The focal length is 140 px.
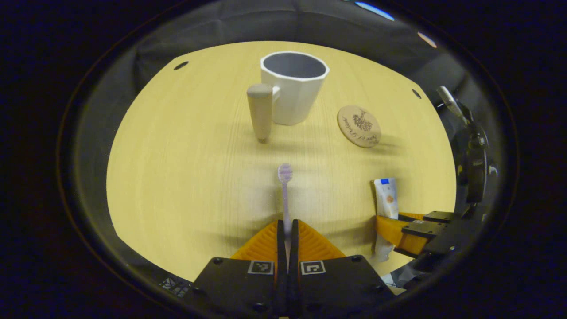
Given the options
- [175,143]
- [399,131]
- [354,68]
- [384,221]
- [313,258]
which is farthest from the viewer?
[354,68]

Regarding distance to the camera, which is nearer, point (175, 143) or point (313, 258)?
point (313, 258)

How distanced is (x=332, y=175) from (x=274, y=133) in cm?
11.3

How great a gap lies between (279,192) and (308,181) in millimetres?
45

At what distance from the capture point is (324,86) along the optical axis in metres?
0.251

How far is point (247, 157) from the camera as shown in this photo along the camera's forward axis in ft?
0.651

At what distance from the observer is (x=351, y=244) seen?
0.173 metres

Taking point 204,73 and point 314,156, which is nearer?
point 314,156

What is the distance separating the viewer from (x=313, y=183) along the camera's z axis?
0.644 feet

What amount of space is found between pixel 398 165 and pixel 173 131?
17.71 inches

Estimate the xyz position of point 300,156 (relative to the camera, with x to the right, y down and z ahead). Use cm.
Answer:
(2.4, -1.0, 20.5)

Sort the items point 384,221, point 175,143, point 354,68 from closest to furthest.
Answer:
point 384,221 < point 175,143 < point 354,68

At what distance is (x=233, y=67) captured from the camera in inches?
10.07

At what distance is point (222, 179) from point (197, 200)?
0.055 metres

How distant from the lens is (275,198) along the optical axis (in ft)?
0.609

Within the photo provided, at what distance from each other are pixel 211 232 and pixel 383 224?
0.255 metres

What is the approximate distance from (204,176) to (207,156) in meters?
0.035

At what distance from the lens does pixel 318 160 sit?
0.676 ft

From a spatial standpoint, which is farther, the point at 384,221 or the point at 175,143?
the point at 175,143

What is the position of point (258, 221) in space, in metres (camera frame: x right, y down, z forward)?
(-0.034, 0.089, 0.175)

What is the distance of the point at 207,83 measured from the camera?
0.782ft

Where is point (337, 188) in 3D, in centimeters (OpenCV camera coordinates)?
(8.0, 4.2, 19.7)

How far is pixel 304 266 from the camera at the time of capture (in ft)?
0.209
